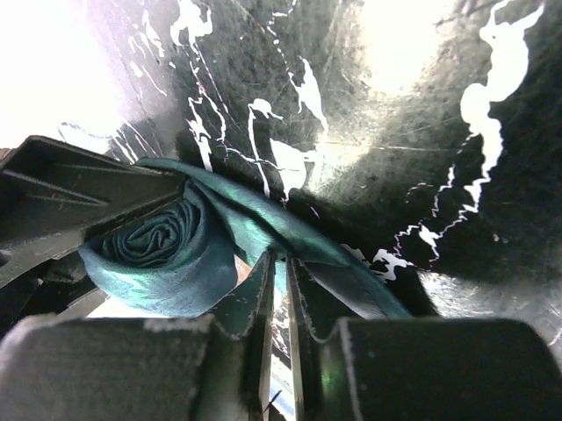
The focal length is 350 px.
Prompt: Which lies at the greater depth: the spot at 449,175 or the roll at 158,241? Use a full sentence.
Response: Between the spot at 449,175 and the roll at 158,241, the greater distance from the camera belongs to the roll at 158,241.

